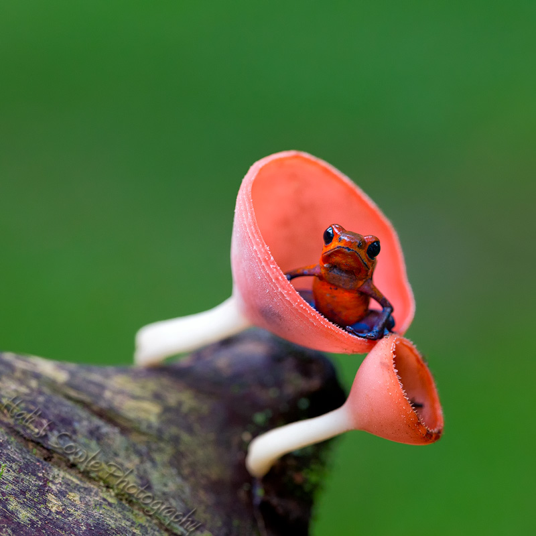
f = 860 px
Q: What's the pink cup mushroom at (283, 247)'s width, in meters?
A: About 0.035 meters across.
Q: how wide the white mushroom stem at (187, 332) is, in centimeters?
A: Around 0.7 centimeters, I'd say.
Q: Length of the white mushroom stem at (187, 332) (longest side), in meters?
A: 0.022 meters or so.
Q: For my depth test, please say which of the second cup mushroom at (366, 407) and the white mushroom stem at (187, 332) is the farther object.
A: The white mushroom stem lies farther out.
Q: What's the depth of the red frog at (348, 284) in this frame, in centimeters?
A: It's roughly 13.9 centimeters from the lens.
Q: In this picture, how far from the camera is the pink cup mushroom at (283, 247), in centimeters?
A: Roughly 15.5 centimeters from the viewpoint.
